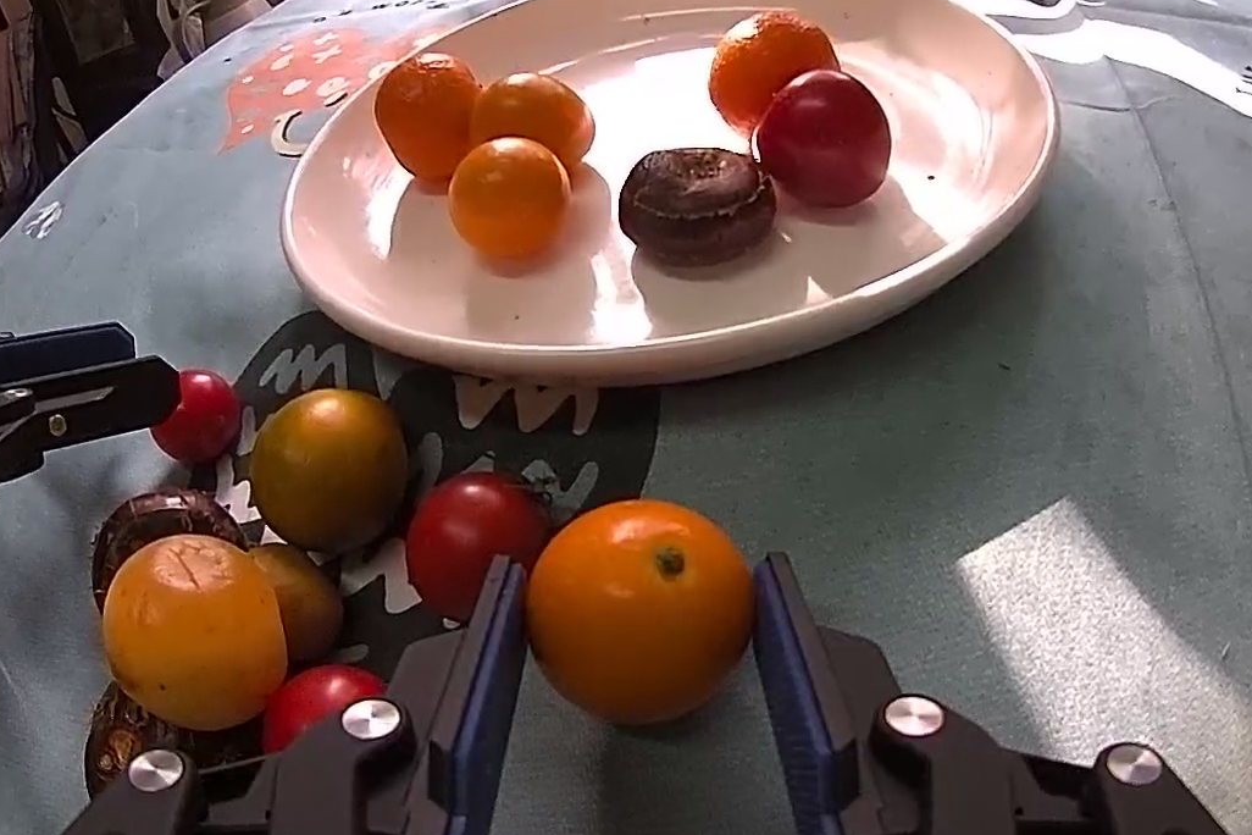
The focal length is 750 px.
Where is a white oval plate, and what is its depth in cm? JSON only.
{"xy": [374, 248], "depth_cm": 23.2}
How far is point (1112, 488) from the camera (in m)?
0.136
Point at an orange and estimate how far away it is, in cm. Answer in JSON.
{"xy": [638, 595], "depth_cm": 10.8}
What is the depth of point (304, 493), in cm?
15.1
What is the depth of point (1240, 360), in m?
0.146
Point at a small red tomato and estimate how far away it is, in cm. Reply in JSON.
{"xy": [475, 518], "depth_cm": 14.2}
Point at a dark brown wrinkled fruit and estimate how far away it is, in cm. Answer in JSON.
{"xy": [692, 204], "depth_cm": 18.9}
